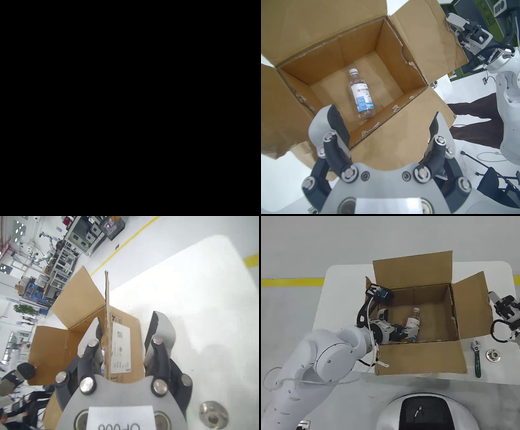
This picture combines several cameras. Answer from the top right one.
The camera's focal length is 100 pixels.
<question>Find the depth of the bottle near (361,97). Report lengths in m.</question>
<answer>It's about 0.320 metres away.</answer>
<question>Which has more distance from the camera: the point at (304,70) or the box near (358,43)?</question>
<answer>It would be the box near (358,43).</answer>
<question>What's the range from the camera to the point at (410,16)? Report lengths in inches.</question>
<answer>It's 9.3 inches away.</answer>
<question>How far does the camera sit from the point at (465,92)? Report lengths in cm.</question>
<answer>It's roughly 149.3 centimetres from the lens.</answer>
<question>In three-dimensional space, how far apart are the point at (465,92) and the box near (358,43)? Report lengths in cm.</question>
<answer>approx 181.2 centimetres</answer>
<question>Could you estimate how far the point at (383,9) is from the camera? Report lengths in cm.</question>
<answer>Approximately 23.8 centimetres.</answer>
